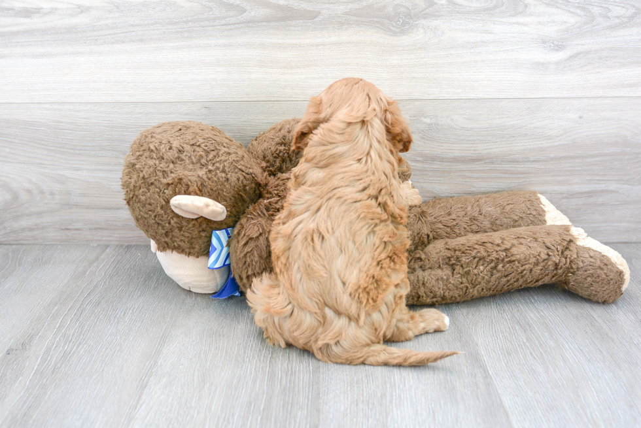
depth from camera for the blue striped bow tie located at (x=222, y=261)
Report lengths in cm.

Looks like 58.7 cm.

